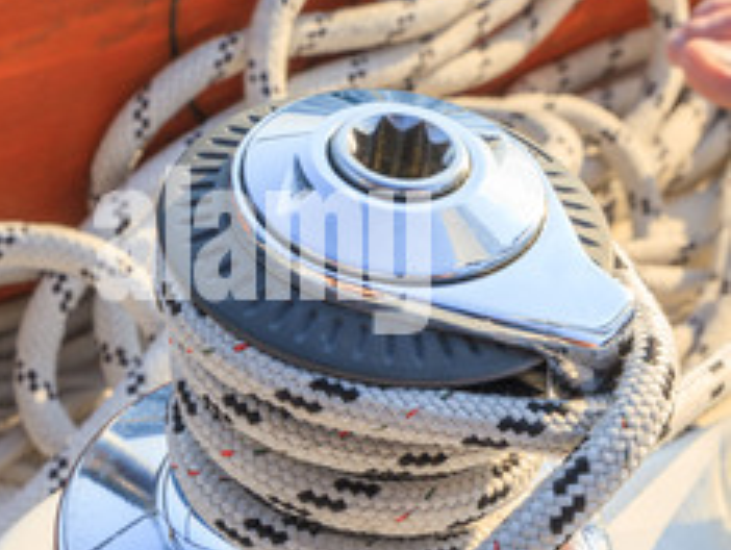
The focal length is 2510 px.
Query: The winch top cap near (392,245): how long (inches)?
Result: 4.7 inches
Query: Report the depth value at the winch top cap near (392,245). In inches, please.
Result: 24.7 inches
